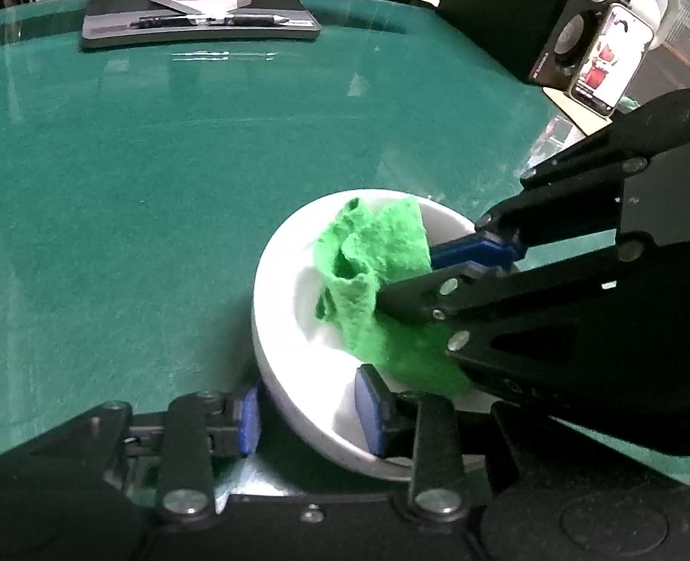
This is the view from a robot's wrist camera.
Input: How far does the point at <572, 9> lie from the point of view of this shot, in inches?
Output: The depth is 15.3 inches.
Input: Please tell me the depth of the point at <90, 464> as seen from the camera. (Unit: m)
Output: Approximately 0.063 metres.
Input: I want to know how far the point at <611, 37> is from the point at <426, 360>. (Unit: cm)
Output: Roughly 53.9 centimetres in a straight line.
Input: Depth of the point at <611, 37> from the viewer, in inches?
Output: The point at <611, 37> sits about 16.5 inches away.
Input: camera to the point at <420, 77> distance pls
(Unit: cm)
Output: Roughly 38.5 centimetres.
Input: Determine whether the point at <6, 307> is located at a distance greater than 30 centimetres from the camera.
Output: No
